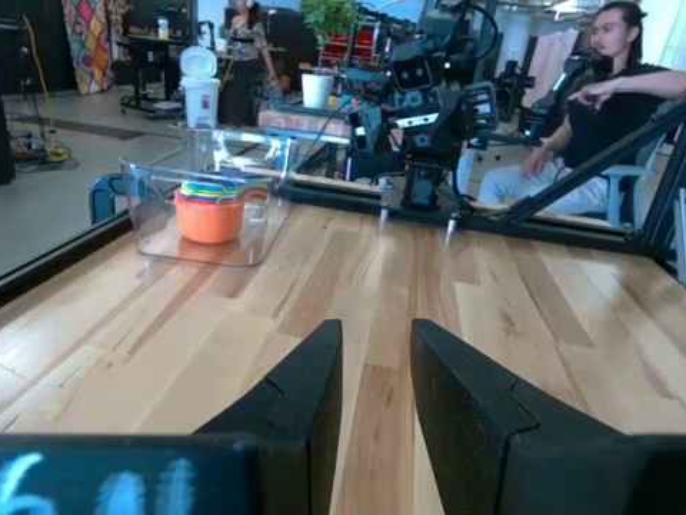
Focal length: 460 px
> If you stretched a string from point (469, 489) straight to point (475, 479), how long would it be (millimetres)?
3 millimeters
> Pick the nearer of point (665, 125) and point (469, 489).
point (469, 489)
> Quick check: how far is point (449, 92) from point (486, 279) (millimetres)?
229 millimeters
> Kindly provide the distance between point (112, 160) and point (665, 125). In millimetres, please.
4172 millimeters
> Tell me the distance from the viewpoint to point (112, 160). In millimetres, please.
3967 millimeters
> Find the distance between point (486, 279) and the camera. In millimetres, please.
574 millimeters
